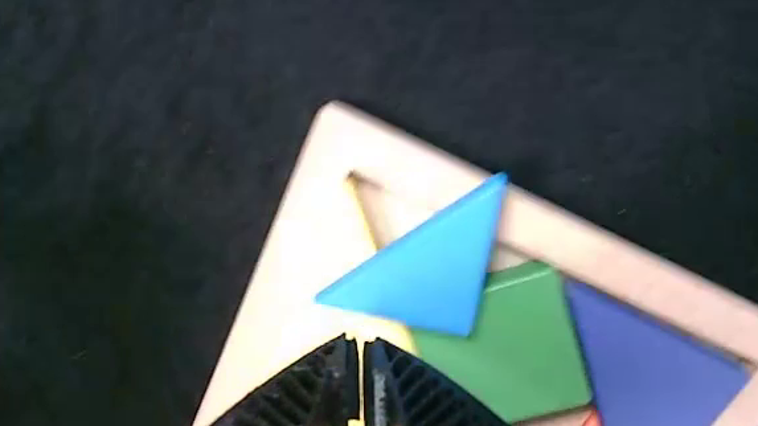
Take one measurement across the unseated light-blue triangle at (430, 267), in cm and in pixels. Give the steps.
Physical size ≈ 2.8 cm
Edges: (407, 232), (473, 332)
Size in pixels = √((473 − 407)² + (332 − 232)²) = 120 px
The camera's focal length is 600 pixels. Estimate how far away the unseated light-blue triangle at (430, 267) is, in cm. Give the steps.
Depth = focal length × physical size / size in pixels = 600 × 2.8 / 120 = 14.0 cm
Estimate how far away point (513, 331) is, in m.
0.142
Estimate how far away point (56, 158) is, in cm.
14.4
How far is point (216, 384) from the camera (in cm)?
16.1
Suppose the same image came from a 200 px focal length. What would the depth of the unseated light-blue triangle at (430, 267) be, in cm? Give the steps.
Depth = focal length × physical size / size in pixels = 200 × 2.8 / 120 = 4.7 cm
